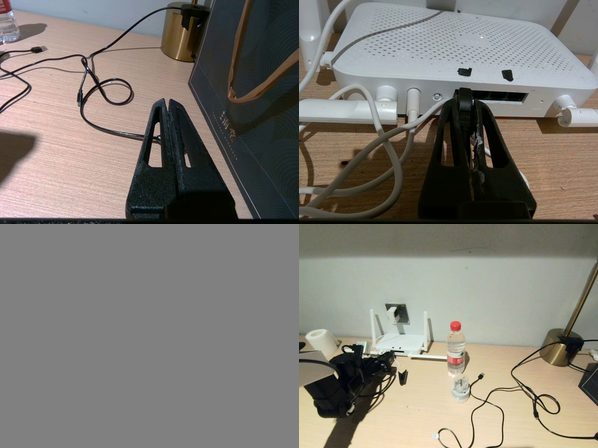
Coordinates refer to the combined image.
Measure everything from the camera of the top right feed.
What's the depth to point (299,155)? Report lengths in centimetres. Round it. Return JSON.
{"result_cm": 12}
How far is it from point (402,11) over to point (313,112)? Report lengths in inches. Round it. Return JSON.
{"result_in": 5}
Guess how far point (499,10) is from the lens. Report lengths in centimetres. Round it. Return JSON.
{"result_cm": 23}
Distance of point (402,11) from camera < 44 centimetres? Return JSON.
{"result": true}
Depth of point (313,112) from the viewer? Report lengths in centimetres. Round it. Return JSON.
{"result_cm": 11}
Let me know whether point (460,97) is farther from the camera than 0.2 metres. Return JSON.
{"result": false}
